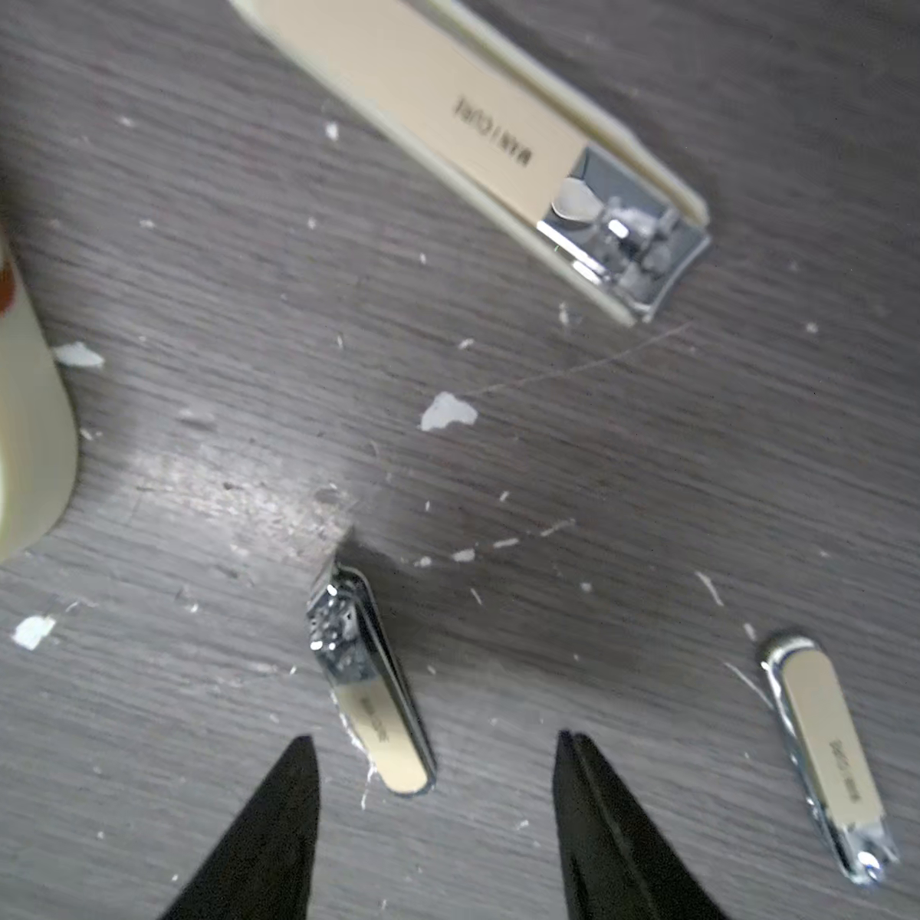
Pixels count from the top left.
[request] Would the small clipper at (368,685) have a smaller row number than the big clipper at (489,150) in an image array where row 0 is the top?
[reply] No.
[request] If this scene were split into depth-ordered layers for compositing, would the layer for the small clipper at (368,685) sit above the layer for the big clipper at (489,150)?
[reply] No.
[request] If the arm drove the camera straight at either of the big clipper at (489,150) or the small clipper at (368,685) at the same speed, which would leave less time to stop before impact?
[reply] The big clipper.
